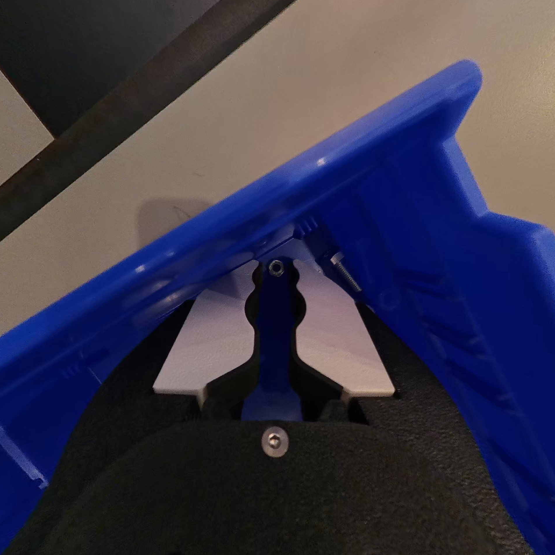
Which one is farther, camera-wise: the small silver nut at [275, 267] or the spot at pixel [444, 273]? It's the small silver nut at [275, 267].
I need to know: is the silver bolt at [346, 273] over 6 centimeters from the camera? yes
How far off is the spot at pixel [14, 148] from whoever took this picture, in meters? It's roughly 0.14 meters from the lens.
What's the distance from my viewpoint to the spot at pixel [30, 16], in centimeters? Roughly 13 centimeters.
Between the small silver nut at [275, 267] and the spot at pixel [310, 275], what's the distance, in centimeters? I get 4 centimeters.
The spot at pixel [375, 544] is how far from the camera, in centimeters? The camera is 4 centimeters from the spot at pixel [375, 544].
